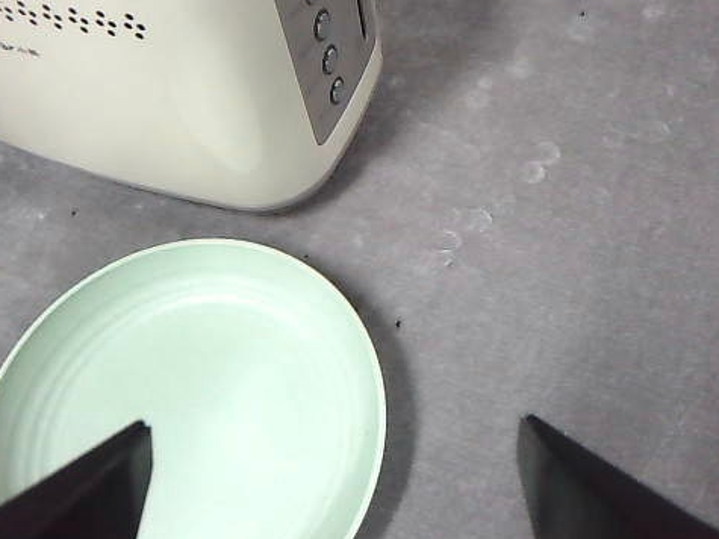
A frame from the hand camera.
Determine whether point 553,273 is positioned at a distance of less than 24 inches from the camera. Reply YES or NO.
YES
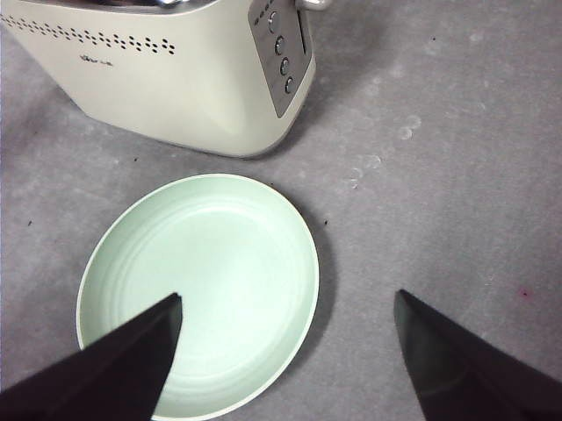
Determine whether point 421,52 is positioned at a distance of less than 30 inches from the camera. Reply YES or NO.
YES
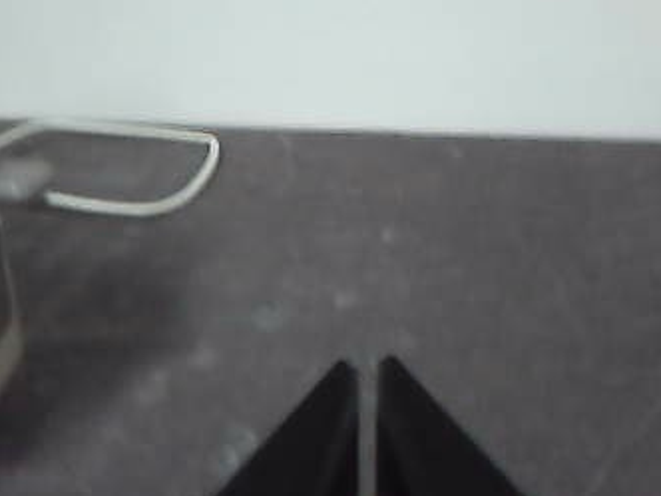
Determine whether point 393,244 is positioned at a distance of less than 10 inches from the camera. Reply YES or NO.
NO
